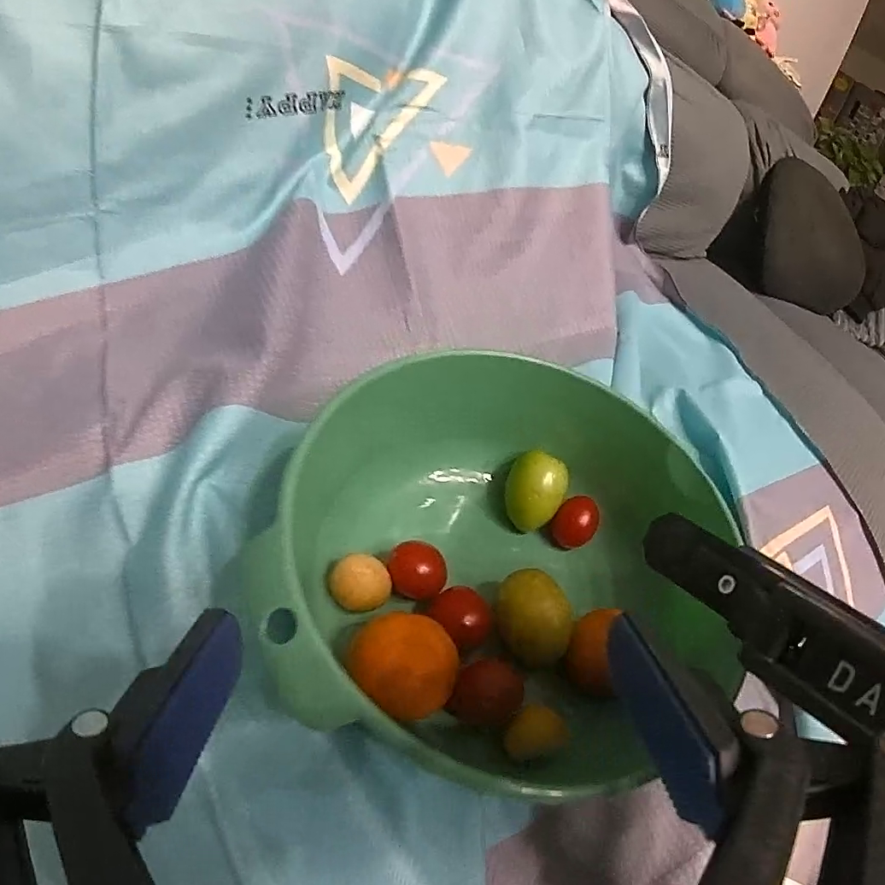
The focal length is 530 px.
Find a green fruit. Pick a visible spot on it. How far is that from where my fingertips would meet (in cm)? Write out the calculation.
Where the fingertips would meet: at (429, 613), depth ≈ 13.1 cm
Green fruit: at (536, 486), depth ≈ 27.7 cm
Ahead = object depth - fingertip depth = 27.7 - 13.1 = 14.6 cm
Right of the fingertips ≈ 5.7 cm
Down from the fingertips ≈ -3.0 cm
Straight-line distance = √(ahead² + right² + down²) = √(14.6² + 5.7² + (-3.0)²) = 16.0 cm
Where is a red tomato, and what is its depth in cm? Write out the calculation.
Pixel: (417, 567)
Edge pixels: (416, 541), (416, 600)
Apparent size = 600 - 541 = 59 px
Actual size ≈ 2.7 cm
Depth = focal length × actual size / apparent size = 530 × 2.7 / 59 = 24.3 cm
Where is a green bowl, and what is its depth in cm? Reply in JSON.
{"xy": [412, 452], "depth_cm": 27.0}
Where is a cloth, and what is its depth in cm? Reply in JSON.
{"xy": [79, 224], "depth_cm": 26.5}
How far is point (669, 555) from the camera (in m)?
0.151
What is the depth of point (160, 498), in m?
0.223
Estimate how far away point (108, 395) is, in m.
0.249
